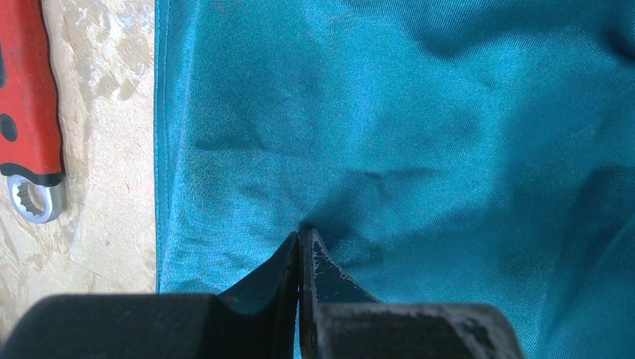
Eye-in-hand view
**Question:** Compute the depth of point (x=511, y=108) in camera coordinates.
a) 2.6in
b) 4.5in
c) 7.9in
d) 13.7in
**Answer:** b

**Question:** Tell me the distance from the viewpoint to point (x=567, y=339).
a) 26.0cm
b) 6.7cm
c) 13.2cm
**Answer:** c

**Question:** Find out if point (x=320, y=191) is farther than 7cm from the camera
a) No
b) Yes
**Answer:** b

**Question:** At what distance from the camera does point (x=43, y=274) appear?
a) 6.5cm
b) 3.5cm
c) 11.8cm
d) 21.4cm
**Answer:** d

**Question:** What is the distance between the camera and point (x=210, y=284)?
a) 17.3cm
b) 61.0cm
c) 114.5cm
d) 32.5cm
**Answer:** a

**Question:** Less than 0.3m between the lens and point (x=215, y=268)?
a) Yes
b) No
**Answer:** a

